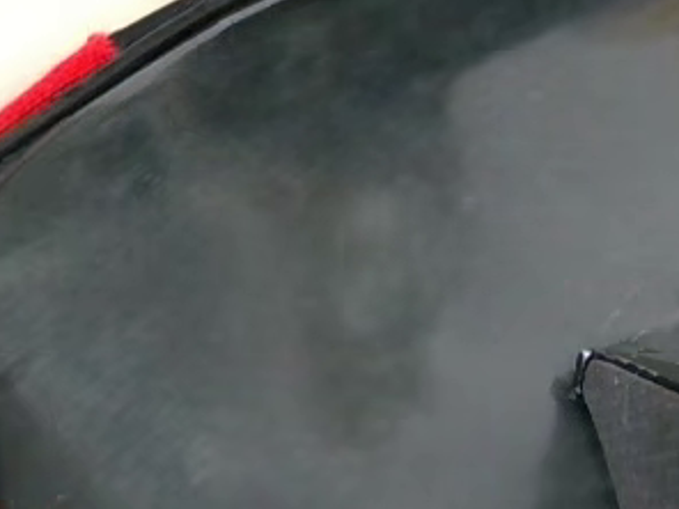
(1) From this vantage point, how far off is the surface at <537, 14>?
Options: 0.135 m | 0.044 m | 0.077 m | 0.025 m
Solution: 0.135 m
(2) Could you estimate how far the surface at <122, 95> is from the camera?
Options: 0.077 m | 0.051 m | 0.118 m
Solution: 0.118 m
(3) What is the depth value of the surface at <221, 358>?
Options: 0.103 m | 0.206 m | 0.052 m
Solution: 0.103 m
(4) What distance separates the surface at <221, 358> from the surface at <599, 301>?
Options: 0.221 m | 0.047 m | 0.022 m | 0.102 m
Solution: 0.047 m
